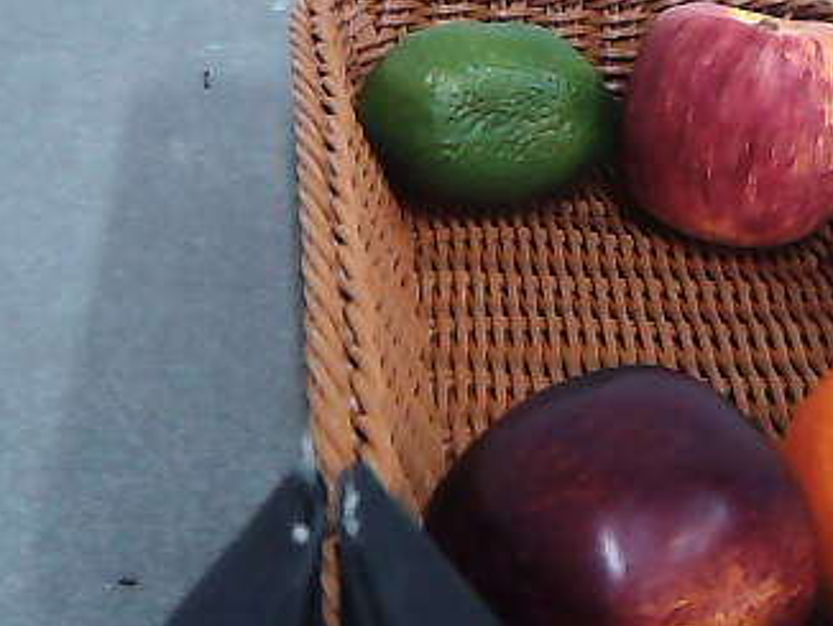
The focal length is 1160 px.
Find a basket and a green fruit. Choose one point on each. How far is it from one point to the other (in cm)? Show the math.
Basket: pixel (445, 315), depth: about 32.6 cm
Green fruit: pixel (479, 111), depth: about 34.0 cm
Gap in the image plane: about 6.0 cm
Depth gap = 34.0 - 32.6 = 1.4 cm
Distance = sqrt(gap in the image plane^2 + depth gap^2) = sqrt(6.0^2 + 1.4^2) = 6.2 cm
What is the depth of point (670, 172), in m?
0.342
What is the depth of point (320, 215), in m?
0.267
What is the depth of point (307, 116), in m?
0.308
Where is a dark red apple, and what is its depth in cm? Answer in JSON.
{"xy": [622, 517], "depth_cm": 19.2}
